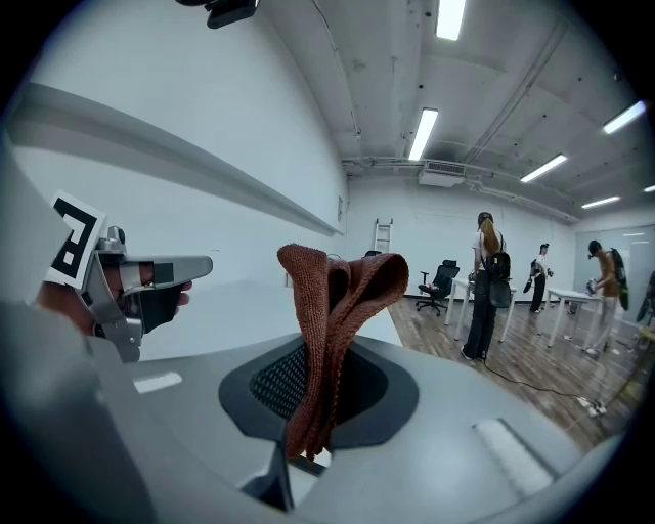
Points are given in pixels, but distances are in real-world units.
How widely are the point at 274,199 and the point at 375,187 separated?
2.951 meters

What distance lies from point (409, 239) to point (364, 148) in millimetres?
2213

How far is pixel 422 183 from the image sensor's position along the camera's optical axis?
3.066m

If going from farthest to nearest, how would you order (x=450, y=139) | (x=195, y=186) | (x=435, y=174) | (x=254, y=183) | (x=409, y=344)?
(x=435, y=174) → (x=450, y=139) → (x=409, y=344) → (x=254, y=183) → (x=195, y=186)

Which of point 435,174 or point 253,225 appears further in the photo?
point 435,174

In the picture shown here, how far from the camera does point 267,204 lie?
1274 millimetres

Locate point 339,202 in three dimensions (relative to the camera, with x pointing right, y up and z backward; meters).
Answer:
(0.253, 1.129, -3.007)

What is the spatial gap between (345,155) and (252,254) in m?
2.920

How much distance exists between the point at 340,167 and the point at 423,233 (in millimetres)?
2367

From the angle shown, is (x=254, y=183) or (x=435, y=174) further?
(x=435, y=174)

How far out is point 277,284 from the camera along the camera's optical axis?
1.508m

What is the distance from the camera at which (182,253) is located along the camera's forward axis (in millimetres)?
623

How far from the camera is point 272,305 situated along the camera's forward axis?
2.255 feet

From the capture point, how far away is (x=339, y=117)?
6.300 feet

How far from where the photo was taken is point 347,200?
143.23 inches

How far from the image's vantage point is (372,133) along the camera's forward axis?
230.2 centimetres

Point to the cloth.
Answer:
[333,307]

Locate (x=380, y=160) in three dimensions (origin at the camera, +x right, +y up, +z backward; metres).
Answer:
(1.163, 2.132, -2.941)
